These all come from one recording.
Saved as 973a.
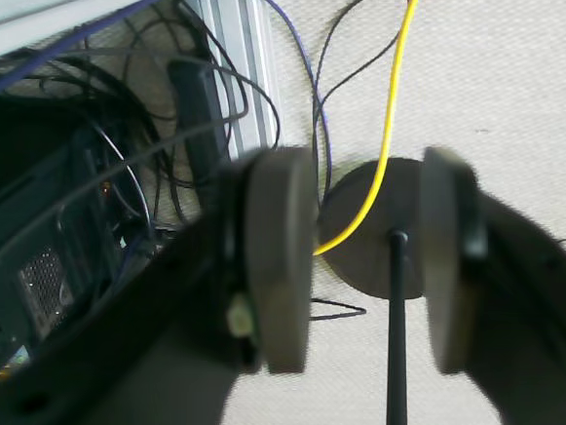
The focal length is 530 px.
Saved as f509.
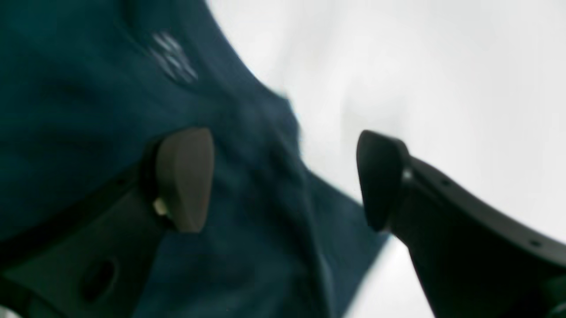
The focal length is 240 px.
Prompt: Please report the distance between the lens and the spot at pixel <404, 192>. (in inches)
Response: 2.8

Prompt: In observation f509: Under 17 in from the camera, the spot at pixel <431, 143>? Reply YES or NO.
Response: YES.

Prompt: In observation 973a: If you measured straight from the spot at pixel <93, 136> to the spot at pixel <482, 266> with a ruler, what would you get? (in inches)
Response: 24.1

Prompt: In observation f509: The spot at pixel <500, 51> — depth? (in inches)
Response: 8.9

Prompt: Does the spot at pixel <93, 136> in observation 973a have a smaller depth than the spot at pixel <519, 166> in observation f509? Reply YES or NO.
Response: NO.

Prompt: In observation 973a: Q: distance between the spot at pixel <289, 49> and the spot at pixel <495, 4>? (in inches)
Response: 9.4

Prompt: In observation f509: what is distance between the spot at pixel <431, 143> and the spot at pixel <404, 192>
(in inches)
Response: 6.7

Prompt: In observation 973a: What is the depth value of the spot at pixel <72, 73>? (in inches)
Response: 27.4

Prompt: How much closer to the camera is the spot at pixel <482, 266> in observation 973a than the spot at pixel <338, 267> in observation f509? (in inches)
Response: 4.4

